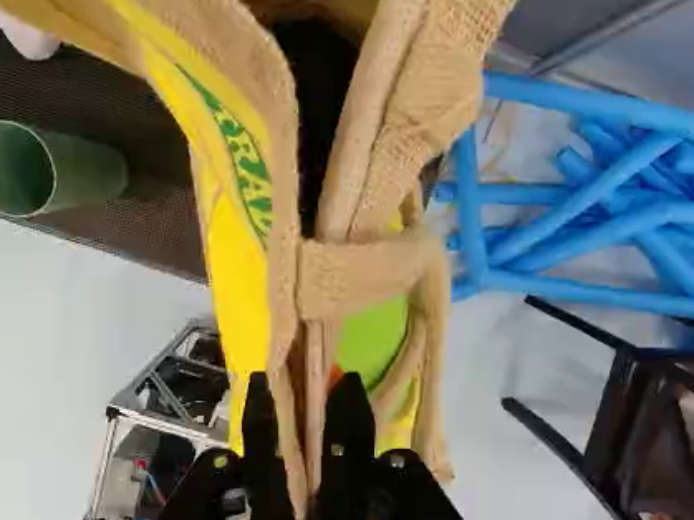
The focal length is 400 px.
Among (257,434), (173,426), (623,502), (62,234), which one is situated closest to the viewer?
(257,434)

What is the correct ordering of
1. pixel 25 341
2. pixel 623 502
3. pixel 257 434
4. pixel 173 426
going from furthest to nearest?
pixel 25 341
pixel 623 502
pixel 173 426
pixel 257 434

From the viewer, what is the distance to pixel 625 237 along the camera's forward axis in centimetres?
107.9

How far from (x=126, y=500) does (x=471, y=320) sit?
1045mm

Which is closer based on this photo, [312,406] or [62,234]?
[312,406]

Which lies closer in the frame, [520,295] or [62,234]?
[62,234]

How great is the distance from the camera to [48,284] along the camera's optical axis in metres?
1.135

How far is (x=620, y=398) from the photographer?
2.916 feet

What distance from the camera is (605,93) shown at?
38.71 inches

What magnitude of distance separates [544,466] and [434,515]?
1.565 metres

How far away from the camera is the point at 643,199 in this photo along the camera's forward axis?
1.110 m

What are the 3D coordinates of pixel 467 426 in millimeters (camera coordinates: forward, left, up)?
(1325, -401, -560)

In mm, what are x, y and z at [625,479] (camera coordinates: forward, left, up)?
(855, -589, -469)

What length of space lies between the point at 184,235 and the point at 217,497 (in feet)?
1.550

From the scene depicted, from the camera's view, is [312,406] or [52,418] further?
[52,418]

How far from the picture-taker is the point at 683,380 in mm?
754

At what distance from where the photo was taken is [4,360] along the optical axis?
1163 mm

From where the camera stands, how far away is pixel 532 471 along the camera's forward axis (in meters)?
1.371

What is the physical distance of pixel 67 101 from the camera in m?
0.489

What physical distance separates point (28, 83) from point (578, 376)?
155.6 centimetres

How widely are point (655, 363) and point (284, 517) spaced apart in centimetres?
98.3

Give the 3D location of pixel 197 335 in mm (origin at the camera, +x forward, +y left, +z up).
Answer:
(1123, 447, -225)

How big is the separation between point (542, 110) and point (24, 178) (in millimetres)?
1196
